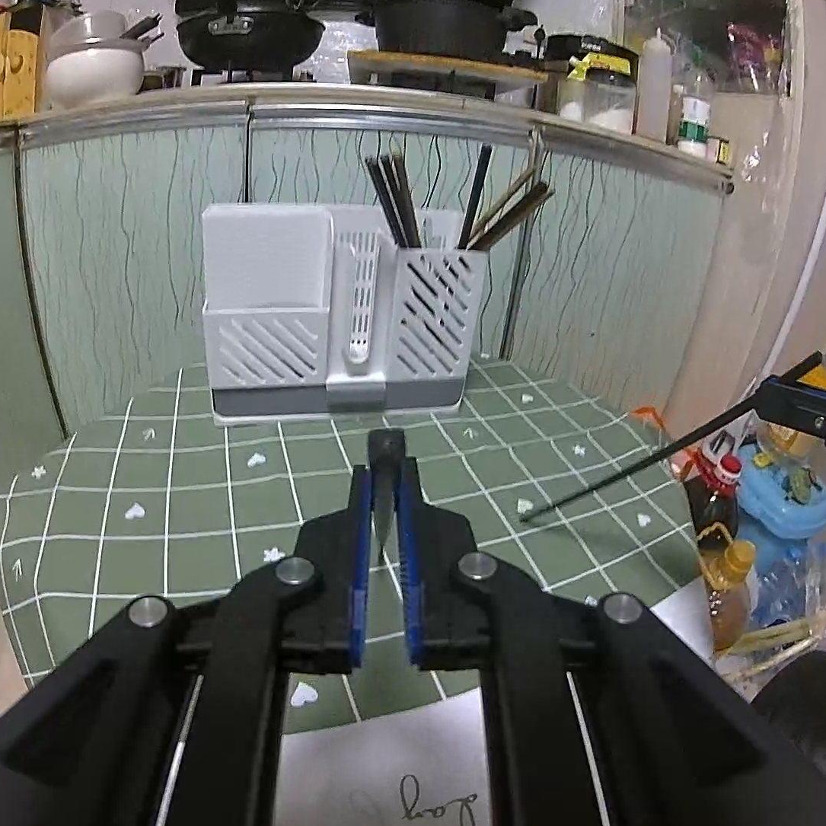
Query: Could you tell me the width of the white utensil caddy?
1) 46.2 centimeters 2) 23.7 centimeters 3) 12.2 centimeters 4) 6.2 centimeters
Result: 2
